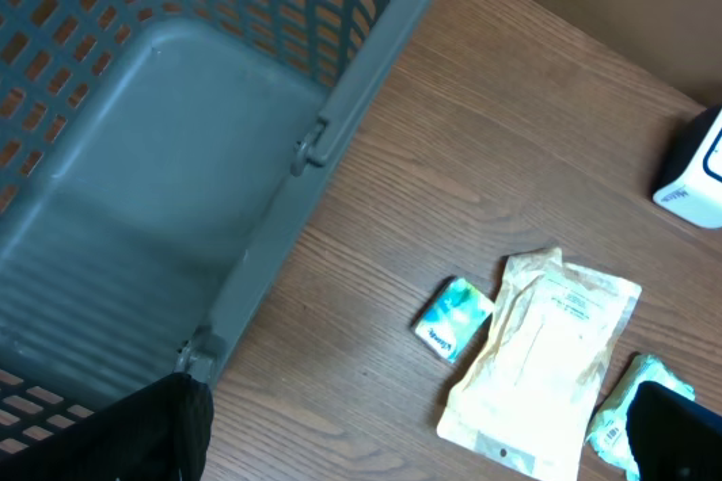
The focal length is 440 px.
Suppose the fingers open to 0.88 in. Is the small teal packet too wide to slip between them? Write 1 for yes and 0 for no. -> 1
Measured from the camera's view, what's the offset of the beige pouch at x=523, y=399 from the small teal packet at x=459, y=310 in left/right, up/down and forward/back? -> 2.5 in right, 3.4 in down and 0.2 in back
